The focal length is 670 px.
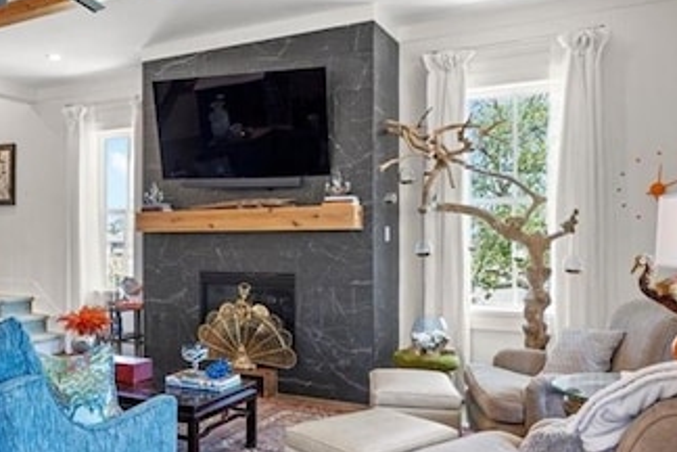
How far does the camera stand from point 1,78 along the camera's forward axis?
6.76 meters

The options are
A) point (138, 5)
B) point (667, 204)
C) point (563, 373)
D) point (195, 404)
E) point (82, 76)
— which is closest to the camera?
point (667, 204)

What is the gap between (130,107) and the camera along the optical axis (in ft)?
22.3

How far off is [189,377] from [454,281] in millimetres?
2466

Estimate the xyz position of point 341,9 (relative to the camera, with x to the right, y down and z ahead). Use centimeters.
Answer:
(-1, -163, 522)

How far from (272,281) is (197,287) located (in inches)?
28.7

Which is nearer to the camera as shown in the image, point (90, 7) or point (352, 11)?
point (90, 7)

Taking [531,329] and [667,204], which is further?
[531,329]

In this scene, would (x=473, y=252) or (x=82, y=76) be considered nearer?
(x=473, y=252)

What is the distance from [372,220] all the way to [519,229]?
3.29 ft

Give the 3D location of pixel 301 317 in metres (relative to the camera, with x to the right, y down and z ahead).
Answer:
(-0.31, 0.72, 5.35)

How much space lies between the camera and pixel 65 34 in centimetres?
542

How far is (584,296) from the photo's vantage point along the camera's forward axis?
5.12 metres

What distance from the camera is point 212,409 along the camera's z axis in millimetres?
3396

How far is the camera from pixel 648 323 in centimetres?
380

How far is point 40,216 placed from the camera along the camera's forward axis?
7158 millimetres

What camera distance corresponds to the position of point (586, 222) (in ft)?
16.8

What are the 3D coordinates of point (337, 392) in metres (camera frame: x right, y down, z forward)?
(-0.03, 1.27, 5.18)

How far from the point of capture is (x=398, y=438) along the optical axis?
9.07ft

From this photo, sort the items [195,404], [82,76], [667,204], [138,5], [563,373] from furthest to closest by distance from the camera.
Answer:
[82,76] > [138,5] > [563,373] > [195,404] > [667,204]

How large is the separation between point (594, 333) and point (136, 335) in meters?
3.98

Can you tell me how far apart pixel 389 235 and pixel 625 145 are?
1718mm

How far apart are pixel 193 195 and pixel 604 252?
10.5ft
